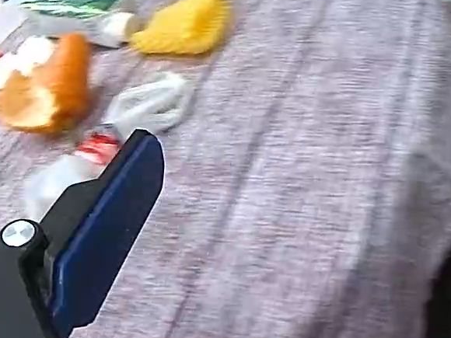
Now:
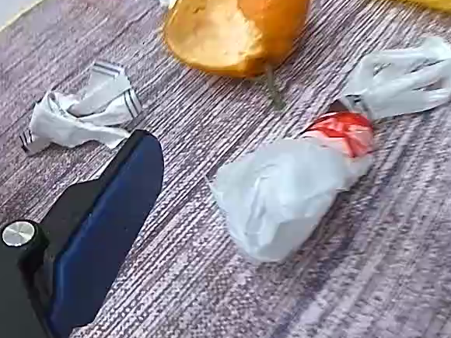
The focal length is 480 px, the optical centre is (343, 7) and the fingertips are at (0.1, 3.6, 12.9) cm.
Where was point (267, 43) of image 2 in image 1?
[59, 102]
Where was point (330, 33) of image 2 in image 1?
[115, 89]
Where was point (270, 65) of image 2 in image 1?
[71, 119]
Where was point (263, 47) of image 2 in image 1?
[59, 106]
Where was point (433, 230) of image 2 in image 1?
[164, 207]
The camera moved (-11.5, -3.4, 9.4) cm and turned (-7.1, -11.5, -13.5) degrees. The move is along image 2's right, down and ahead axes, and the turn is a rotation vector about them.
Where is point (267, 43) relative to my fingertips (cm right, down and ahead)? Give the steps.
Match in image 1: (59, 102)
Lens distortion: too large to triangulate
Depth ~ 26.9 cm
Right of the camera = (x - centre x) * depth / focal length = (267 - 343) * 26.9 / 480 = -4.3 cm
Down from the camera = (y - centre y) * depth / focal length = (43 - 7) * 26.9 / 480 = 2.0 cm
Offset = (right, down, depth) - fingertips = (-4.3, 2.0, 26.9) - (0.1, 3.6, 12.9) = (-4.4, -1.6, 14.0) cm
Between the fingers? no
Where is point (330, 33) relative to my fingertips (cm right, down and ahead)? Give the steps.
Match in image 1: (115, 89)
Lens distortion: too large to triangulate
Depth ~ 31.9 cm
Right of the camera = (x - centre x) * depth / focal length = (330 - 343) * 31.9 / 480 = -0.9 cm
Down from the camera = (y - centre y) * depth / focal length = (33 - 7) * 31.9 / 480 = 1.7 cm
Offset = (right, down, depth) - fingertips = (-0.9, 1.7, 31.9) - (0.1, 3.6, 12.9) = (-1.0, -1.9, 19.0) cm
Between the fingers? no
